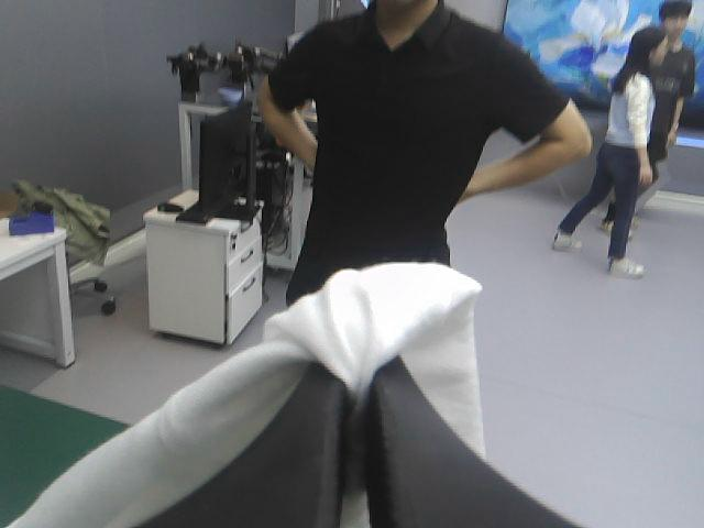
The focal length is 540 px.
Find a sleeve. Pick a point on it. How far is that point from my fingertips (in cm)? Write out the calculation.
Where the fingertips would meet: pixel (356, 381), depth: about 12.2 cm
Sleeve: pixel (526, 105), depth: about 117.6 cm
Ahead = object depth - fingertip depth = 117.6 - 12.2 = 105.4 cm
Right of the fingertips: about 37.7 cm
Down from the fingertips: about -31.9 cm
Distance = sqrt(ahead^2 + right^2 + down^2) = sqrt(105.4^2 + 37.7^2 + (-31.9)^2) = 116.4 cm
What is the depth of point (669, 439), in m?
2.35
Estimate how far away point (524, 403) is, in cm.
247.7
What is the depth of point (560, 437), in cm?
228.7
